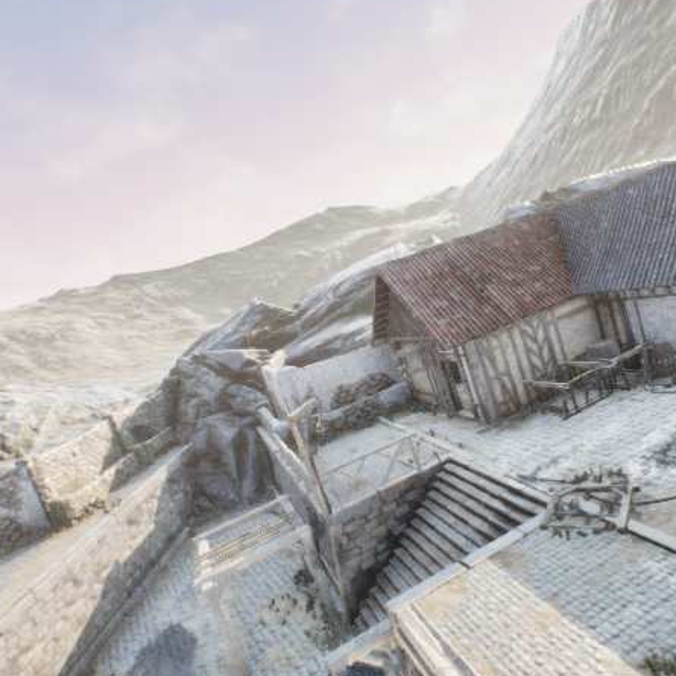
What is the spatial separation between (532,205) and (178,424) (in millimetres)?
28376

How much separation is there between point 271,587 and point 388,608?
9.46 metres

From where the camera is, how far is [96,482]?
22.9 m

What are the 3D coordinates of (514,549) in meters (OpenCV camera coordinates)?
(3.43, 4.11, 9.29)

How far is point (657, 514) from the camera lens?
28.8ft

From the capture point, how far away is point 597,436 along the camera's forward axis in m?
12.4

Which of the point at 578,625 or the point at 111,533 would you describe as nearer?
the point at 578,625

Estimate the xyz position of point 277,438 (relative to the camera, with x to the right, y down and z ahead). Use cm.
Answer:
(-226, 378, 1830)

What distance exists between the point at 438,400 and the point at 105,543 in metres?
13.9

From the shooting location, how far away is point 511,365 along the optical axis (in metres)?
15.6

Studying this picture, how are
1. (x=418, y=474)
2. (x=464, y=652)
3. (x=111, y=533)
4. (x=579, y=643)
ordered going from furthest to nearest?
1. (x=111, y=533)
2. (x=418, y=474)
3. (x=464, y=652)
4. (x=579, y=643)

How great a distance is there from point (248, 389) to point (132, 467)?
23.6ft

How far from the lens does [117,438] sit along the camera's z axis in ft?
87.3

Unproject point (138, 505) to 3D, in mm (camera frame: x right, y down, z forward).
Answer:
(-8590, 7256, 21257)

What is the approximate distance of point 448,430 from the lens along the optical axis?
53.8 ft

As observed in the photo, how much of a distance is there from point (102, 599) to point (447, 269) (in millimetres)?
17207

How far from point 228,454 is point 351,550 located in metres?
13.7

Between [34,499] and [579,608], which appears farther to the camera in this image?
[34,499]

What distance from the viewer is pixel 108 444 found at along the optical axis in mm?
25837

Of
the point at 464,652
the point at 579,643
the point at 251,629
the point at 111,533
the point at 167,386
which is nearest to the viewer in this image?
the point at 579,643

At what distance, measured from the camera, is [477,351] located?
15.2 meters

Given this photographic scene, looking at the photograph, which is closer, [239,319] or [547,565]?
[547,565]

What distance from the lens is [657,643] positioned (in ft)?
20.9
